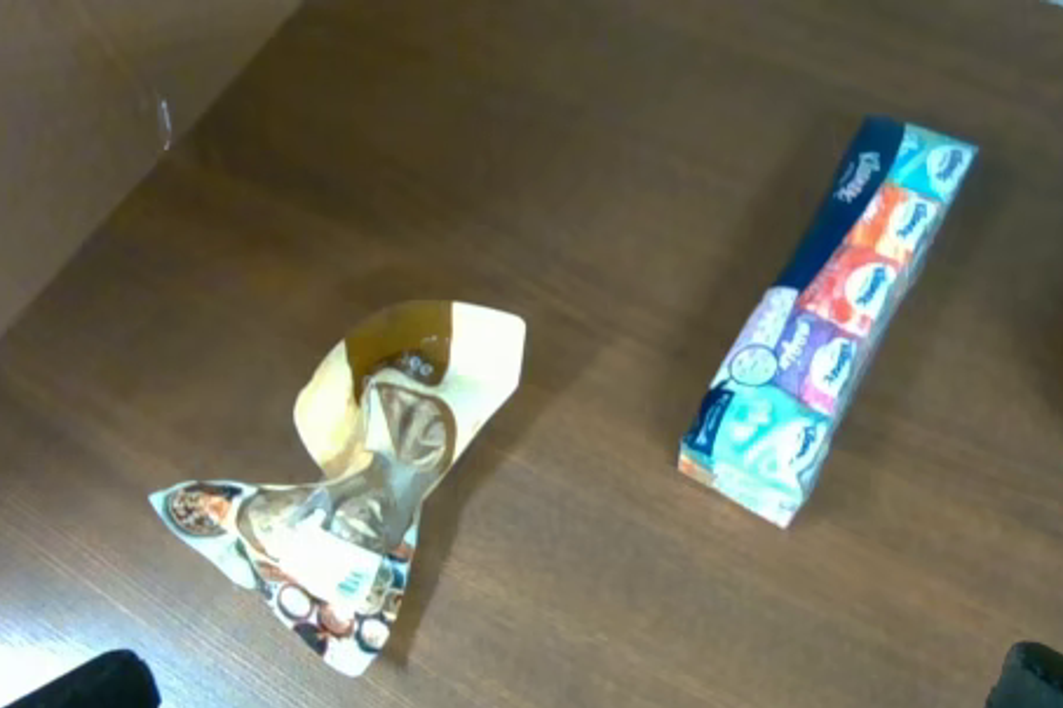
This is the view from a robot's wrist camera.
Check whether the width of the colourful tissue pack @ x=831, y=317 is under 4 centimeters. Return a boolean.
false
how far away is the colourful tissue pack @ x=831, y=317 from the crumpled yellow snack bag @ x=364, y=507
Answer in centimetres.
28.0 centimeters
Tell me how far into the scene the crumpled yellow snack bag @ x=364, y=507 sits, measured from the camera. Answer in centimetres.
41.8 centimeters
